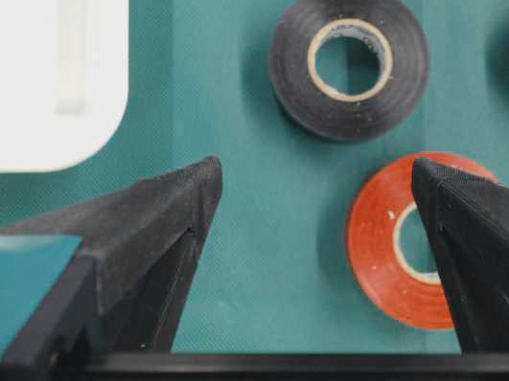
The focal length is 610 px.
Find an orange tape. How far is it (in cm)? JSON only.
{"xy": [409, 295], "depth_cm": 25.3}
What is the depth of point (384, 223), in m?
0.256
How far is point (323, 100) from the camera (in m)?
0.260
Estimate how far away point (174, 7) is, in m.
0.278
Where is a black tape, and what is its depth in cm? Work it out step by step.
Pixel: (333, 118)
Edge pixels: (269, 61), (428, 61)
Span in pixels = 428 - 269 = 159 px
Real span ≈ 6.8 cm
Distance from the camera = focal length * real span / span in pixels = 610 * 6.8 / 159 = 26.1 cm
